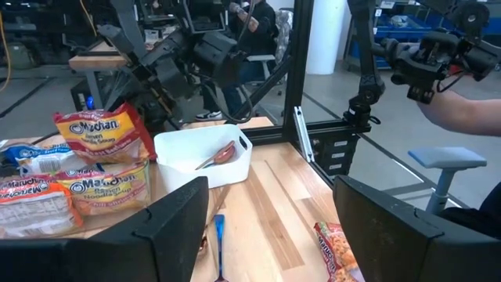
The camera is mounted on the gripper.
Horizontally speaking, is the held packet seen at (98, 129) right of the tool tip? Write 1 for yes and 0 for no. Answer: 0
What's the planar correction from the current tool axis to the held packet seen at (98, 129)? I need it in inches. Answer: left 10.0 and down 2.3
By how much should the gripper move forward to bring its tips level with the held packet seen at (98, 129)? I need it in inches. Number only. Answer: 11.1
